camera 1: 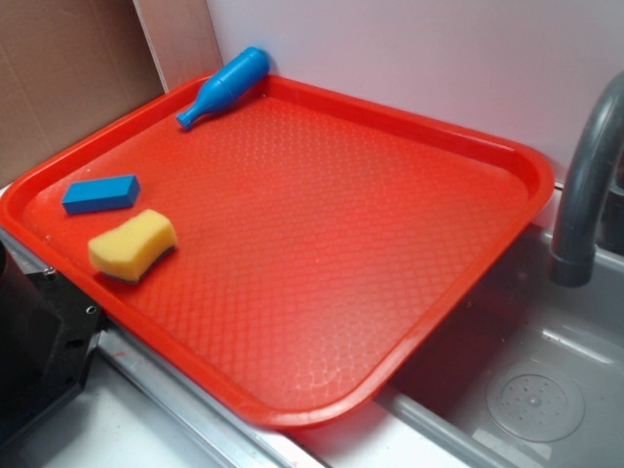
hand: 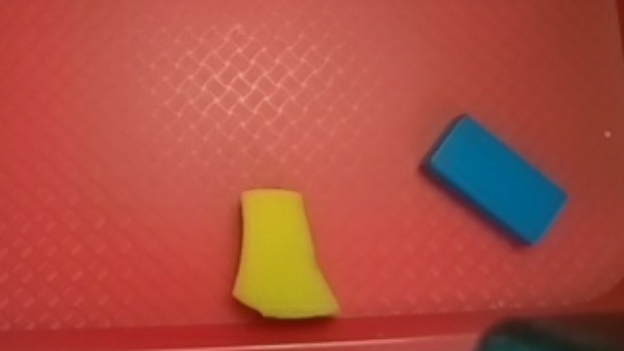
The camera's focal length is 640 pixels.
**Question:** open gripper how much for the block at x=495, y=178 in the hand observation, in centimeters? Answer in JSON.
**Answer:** {"result_cm": 3.4}

